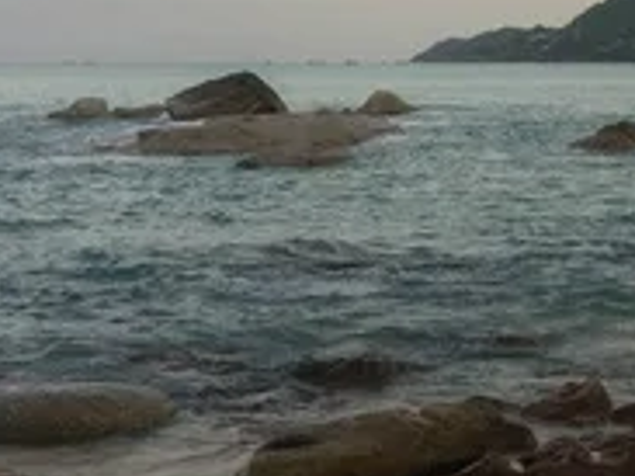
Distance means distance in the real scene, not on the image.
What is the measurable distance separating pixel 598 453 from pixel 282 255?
15.4m

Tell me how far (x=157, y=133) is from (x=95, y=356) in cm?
3597

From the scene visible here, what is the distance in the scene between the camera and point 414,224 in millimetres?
30775

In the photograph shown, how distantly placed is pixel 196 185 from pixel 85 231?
386 inches

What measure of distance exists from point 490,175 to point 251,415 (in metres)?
27.9

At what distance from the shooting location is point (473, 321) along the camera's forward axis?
775 inches

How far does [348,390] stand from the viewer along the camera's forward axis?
15.7 meters

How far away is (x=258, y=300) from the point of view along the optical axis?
2163 centimetres

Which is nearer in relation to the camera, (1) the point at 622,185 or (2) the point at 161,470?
(2) the point at 161,470

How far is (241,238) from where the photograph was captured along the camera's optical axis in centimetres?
2873

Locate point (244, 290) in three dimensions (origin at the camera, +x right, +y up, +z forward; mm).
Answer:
(-1077, -776, 22498)

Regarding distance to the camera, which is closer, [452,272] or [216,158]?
[452,272]

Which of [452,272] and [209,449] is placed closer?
[209,449]

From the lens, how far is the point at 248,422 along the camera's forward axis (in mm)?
14417

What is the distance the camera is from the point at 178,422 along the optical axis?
1448 cm

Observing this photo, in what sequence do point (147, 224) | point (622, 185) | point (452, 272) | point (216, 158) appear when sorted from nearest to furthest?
1. point (452, 272)
2. point (147, 224)
3. point (622, 185)
4. point (216, 158)

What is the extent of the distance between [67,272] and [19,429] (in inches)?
422

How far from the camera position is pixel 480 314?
66.2 ft

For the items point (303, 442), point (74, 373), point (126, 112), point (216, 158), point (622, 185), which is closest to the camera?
point (303, 442)

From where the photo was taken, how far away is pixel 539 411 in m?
14.1

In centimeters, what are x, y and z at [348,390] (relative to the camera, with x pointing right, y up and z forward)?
(35, -161, 1571)

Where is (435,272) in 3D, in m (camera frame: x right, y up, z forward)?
(1.95, -0.57, 24.12)

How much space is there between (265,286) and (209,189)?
16158 millimetres
